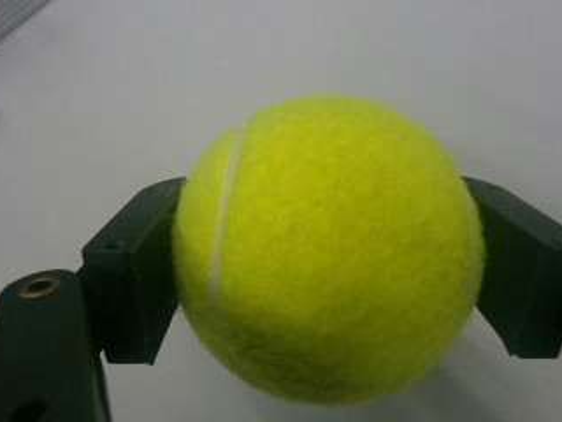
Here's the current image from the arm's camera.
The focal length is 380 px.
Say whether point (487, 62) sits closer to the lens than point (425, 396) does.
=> no
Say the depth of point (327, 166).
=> 6.9 cm
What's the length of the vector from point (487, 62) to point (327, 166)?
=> 14.6 cm
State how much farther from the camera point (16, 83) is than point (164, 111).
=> 5.2 cm
